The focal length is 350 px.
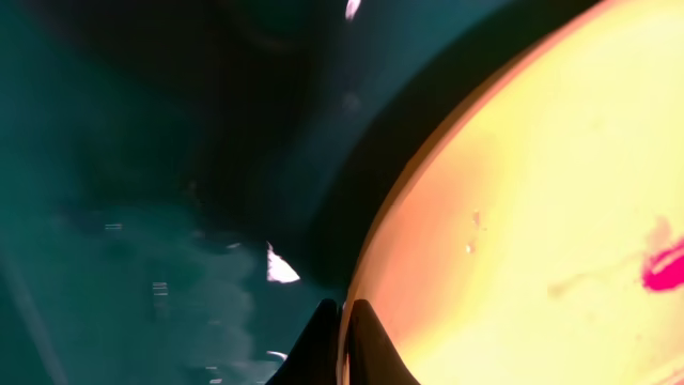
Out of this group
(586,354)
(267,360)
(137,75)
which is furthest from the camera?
(586,354)

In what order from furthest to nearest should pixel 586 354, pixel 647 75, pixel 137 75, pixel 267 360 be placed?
pixel 586 354, pixel 267 360, pixel 647 75, pixel 137 75

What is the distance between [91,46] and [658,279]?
0.616ft

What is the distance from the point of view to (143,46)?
0.070 m

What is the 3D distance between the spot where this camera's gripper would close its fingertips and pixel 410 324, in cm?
2.6

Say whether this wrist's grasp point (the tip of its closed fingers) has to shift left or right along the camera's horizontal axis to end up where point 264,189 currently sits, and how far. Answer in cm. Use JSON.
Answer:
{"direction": "left", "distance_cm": 1.9}

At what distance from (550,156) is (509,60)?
0.033 meters

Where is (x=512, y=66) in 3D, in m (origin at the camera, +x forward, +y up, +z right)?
(0.084, 0.031, 0.041)

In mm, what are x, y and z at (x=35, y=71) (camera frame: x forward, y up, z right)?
(70, 25, -62)

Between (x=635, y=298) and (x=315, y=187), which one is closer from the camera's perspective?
(x=315, y=187)

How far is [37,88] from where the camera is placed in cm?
7.1

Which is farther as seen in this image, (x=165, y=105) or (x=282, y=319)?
(x=282, y=319)

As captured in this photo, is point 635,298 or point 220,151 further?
point 635,298

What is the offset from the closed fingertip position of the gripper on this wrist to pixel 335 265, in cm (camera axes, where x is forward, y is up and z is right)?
(0.5, 1.3, -0.2)

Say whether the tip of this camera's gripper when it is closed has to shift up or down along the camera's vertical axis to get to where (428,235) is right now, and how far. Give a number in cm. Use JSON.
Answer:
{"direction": "up", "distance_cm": 2.2}

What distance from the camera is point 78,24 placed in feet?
0.220

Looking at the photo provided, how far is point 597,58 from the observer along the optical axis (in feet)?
0.291

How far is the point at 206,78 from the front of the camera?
7.5 centimetres

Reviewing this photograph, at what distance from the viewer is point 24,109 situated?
0.239ft

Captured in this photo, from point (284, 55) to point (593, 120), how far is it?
0.282 ft

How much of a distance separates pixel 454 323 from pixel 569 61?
3.27 inches

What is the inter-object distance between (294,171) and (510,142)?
2.28 inches

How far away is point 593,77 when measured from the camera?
0.091m

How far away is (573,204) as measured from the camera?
0.108 meters

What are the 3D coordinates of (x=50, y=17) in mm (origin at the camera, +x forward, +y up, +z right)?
(66, 34, -56)

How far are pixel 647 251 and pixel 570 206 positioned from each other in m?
0.043

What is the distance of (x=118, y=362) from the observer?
106 mm
